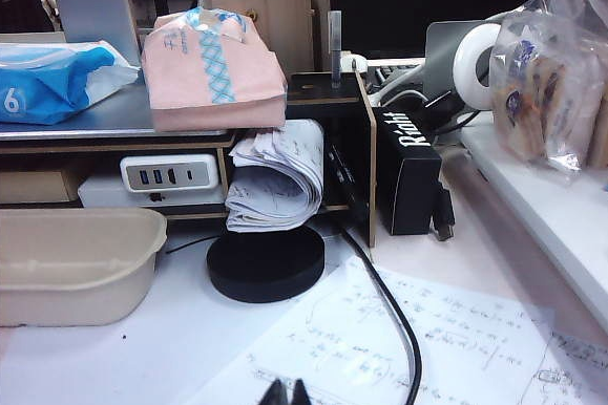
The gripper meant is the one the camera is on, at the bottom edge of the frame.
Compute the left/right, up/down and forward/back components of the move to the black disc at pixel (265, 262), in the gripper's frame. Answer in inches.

left 2.1 inches, down 6.6 inches and forward 9.7 inches

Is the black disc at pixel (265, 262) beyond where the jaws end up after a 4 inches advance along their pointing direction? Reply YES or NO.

YES

